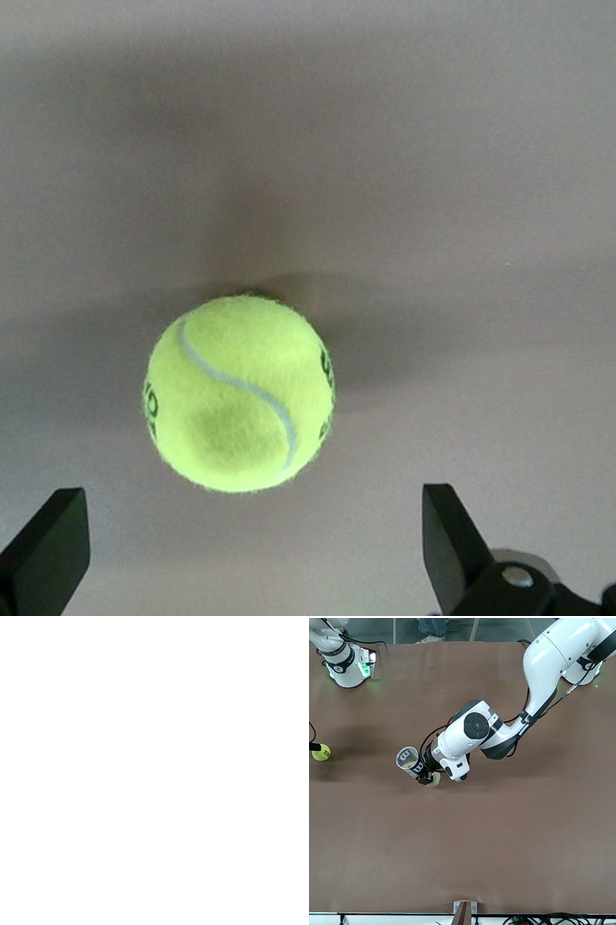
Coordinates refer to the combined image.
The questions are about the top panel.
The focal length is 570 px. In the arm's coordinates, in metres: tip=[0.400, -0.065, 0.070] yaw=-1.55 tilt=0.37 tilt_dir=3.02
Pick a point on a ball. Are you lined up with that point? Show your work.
Ball: at (240, 393)
Going straight down, the gripper lands at: (260, 456)
Offset right in the picture ≈ -0.006 m
Offset up in the picture ≈ 0.020 m
Picture right, in the arm's axes = (cos(yaw), sin(yaw)) = (cos(-1.55), sin(-1.55)) = (0.021, -1.000)
Picture up, in the arm's axes = (-sin(yaw), cos(yaw)) = (1.000, 0.021)
Move = offset right * picture right + offset up * picture up = -0.006 * (0.021, -1.000) + 0.020 * (1.000, 0.021) = (0.020, 0.006) m
Goal = tip + move = (0.400, -0.065) + (0.020, 0.006) = (0.420, -0.059) m
Distance to move = sqrt(0.020^2 + 0.006^2) = 0.021 m
Lined up (within 0.02 m)? 0.021 >= 0.02, so no
